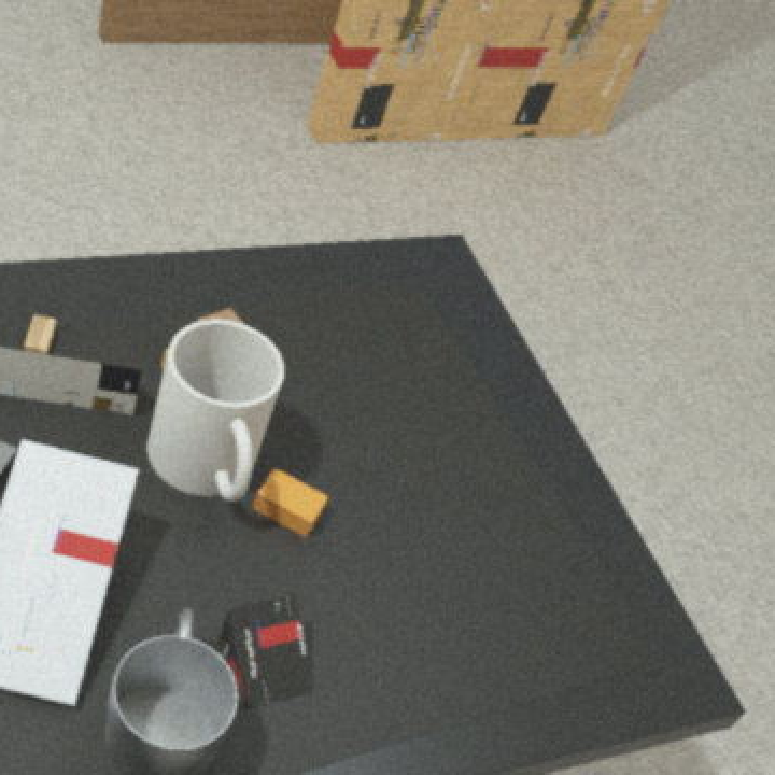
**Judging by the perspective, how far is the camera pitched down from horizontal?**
44 degrees

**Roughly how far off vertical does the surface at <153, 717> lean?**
90 degrees

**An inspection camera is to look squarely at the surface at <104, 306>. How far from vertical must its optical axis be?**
0 degrees

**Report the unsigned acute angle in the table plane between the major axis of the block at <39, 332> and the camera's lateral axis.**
89 degrees

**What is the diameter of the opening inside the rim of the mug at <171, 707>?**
3.0 inches

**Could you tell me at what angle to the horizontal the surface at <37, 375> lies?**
90 degrees

